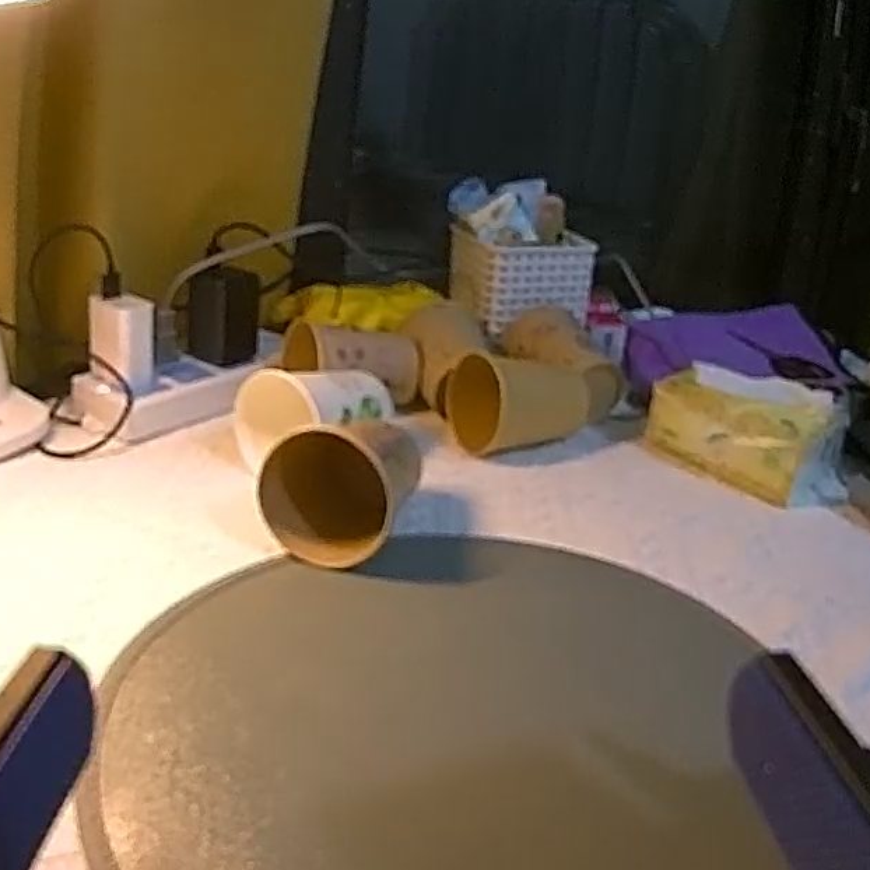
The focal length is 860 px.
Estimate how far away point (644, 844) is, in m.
0.277
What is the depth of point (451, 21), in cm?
73.9
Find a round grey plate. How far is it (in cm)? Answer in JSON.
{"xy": [421, 818], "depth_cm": 28.6}
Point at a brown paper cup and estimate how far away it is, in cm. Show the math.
Location: (312, 344)
Edge pixels: (284, 334), (419, 375)
Size in the image = √((419 − 284)² + (375 − 334)²) = 141 px
Actual size ≈ 10.1 cm
Distance = focal length × actual size / size in the image = 860 × 10.1 / 141 = 61.6 cm
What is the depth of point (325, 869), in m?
0.261
